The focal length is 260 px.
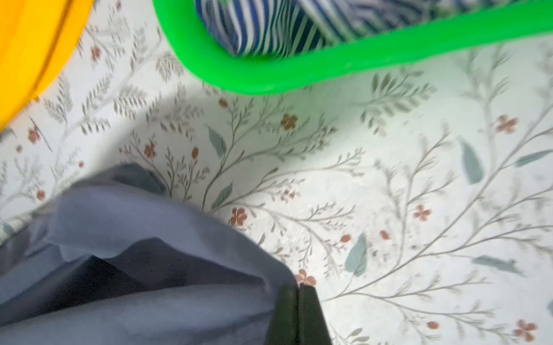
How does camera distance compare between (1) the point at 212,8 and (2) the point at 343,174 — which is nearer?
(1) the point at 212,8

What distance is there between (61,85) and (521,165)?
43.1 cm

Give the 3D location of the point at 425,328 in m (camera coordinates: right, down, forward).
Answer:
(0.117, 0.113, 0.205)

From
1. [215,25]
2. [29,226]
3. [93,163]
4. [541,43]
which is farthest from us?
[29,226]

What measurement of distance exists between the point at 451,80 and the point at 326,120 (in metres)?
0.10

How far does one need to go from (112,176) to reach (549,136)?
36.6 centimetres

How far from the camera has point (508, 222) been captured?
0.610 feet

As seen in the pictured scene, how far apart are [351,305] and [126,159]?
245mm

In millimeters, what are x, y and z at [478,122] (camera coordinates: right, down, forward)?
(155, -36, 188)

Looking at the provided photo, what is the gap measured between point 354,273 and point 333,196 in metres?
0.06

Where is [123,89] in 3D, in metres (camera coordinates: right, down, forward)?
(-0.152, -0.079, 0.274)

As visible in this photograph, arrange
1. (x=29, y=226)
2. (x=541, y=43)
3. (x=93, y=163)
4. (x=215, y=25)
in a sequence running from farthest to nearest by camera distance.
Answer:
1. (x=29, y=226)
2. (x=93, y=163)
3. (x=541, y=43)
4. (x=215, y=25)

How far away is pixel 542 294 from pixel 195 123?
30.4 cm

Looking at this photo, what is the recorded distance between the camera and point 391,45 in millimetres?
110

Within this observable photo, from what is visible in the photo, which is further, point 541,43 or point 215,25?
point 541,43

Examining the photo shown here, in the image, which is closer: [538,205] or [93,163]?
[538,205]

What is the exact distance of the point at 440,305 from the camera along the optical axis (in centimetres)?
20.1

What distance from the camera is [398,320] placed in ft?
0.69

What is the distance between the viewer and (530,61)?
17.7 centimetres

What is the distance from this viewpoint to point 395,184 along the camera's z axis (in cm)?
20.6

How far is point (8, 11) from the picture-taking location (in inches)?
11.16

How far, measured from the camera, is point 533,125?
0.18m

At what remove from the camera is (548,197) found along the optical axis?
178mm
